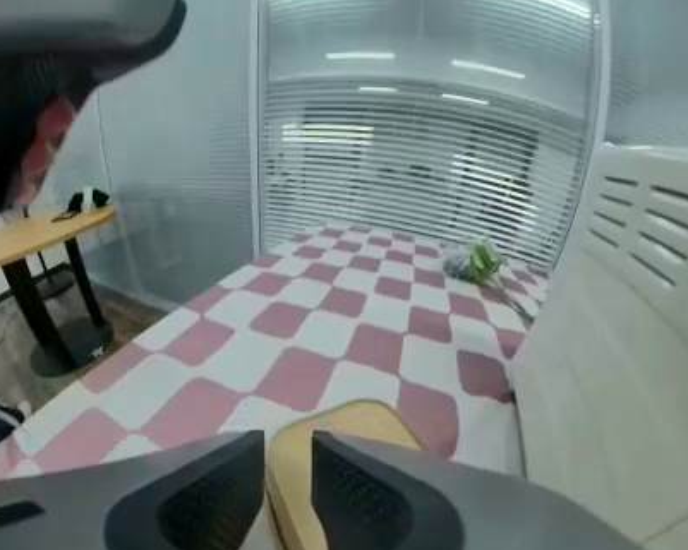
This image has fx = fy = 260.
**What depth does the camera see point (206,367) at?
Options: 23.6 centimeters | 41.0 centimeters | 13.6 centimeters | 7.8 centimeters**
23.6 centimeters

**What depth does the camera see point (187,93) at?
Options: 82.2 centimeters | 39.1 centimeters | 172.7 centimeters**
82.2 centimeters

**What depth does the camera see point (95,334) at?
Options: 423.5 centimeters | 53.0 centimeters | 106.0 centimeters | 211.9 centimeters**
106.0 centimeters

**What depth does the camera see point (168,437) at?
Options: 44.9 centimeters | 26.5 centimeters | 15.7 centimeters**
15.7 centimeters

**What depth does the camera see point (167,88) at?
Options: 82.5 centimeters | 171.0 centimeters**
82.5 centimeters

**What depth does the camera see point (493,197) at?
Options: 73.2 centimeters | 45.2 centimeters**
73.2 centimeters

